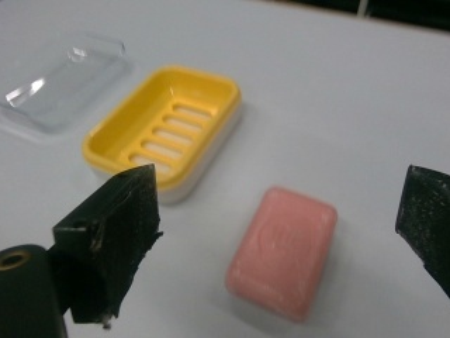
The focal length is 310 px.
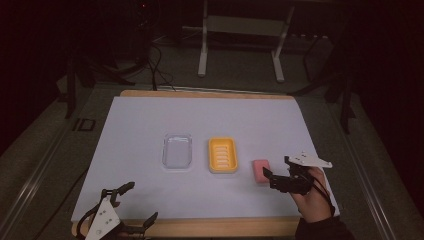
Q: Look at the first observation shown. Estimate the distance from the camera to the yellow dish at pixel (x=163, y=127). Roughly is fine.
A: About 0.29m.
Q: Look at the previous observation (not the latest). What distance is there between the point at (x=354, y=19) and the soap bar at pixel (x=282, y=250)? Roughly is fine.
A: Around 0.36m.
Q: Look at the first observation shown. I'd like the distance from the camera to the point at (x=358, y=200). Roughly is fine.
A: Maybe 0.23m.
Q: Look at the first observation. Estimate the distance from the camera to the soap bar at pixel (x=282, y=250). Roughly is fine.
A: I'd say 0.18m.
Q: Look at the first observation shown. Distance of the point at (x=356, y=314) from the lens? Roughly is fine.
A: 0.18m from the camera.
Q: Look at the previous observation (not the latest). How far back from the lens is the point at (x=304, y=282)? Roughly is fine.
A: 0.17m, roughly.
